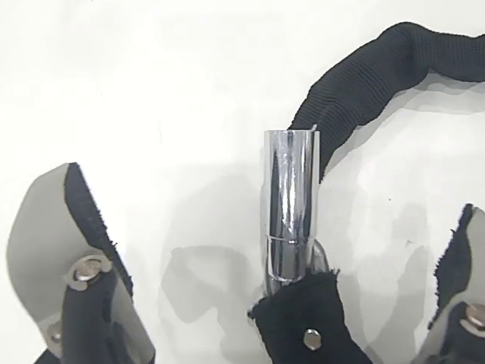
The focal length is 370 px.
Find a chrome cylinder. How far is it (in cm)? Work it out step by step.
Position in the image: (289, 194)
Endpoints: (287, 130), (296, 280)
Apparent span = √((296 − 287)² + (280 − 130)²) = 150 px
Physical span ≈ 4.9 cm
Distance from the camera = focal length × physical span ÷ apparent span = 370 × 4.9 ÷ 150 = 12.1 cm
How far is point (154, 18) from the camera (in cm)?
19.0
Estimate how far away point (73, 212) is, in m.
0.096
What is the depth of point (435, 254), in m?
0.139
